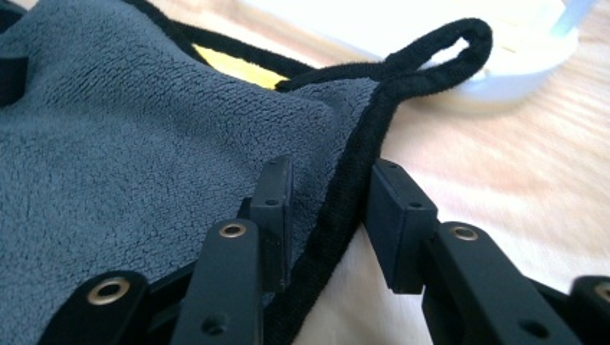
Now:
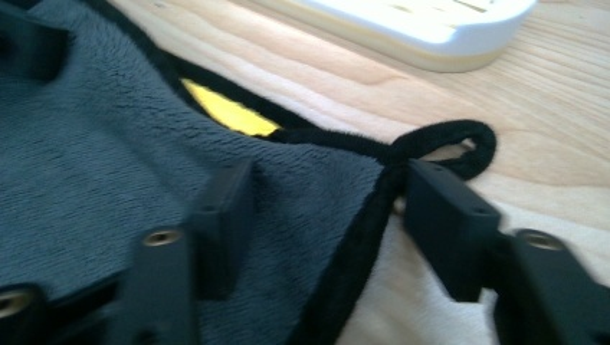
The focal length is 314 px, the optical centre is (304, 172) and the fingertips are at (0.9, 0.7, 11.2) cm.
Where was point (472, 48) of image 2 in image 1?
[502, 95]
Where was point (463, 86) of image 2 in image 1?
[489, 133]
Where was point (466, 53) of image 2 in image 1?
[495, 99]
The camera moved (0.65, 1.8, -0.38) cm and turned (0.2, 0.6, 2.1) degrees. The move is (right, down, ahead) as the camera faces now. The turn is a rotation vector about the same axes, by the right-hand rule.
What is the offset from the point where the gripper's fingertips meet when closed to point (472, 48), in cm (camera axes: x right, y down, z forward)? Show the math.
In image 1: (502, 95)
Lens distortion: small
Corrected for the turn = (502, 95) rotated by (-0.2, -0.6, -2.1) degrees = (494, 90)
Parallax in y = 90 - 48 = 42 px
Pixels from centre = 90 - 172 = -82 px
Depth = (focal length × move down - pixels from centre × move ahead) / parallax = (314 × 1.8 - (-82) × (-0.38)) / 42 = (565.2 - 31.16) / 42 = 534.04 / 42 = 12.7 cm
Right of the camera = (x - centre x) × depth / focal length = (472 - 304) × 12.7 / 314 = 6.8 cm
Down from the camera = (y - centre y) × depth / focal length = (48 - 172) × 12.7 / 314 = -5.0 cm
From the fingertips = (right, down, depth) - fingertips = (6.8, -5.0, 12.7) - (0.9, 0.7, 11.2) = (5.9, -5.7, 1.5) cm
Between the fingers? no
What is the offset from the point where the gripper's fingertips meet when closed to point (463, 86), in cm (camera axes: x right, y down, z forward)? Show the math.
In image 1: (489, 133)
Lens distortion: small
Corrected for the turn = (489, 133) rotated by (-0.2, -0.6, -2.1) degrees = (483, 128)
Parallax in y = 128 - 86 = 42 px
Pixels from centre = 128 - 172 = -44 px
Depth = (focal length × move down - pixels from centre × move ahead) / parallax = (314 × 1.8 - (-44) × (-0.38)) / 42 = (565.2 - 16.72) / 42 = 548.48 / 42 = 13.1 cm
Right of the camera = (x - centre x) × depth / focal length = (463 - 304) × 13.1 / 314 = 6.6 cm
Down from the camera = (y - centre y) × depth / focal length = (86 - 172) × 13.1 / 314 = -3.6 cm
From the fingertips = (right, down, depth) - fingertips = (6.6, -3.6, 13.1) - (0.9, 0.7, 11.2) = (5.7, -4.3, 1.9) cm
Between the fingers? no
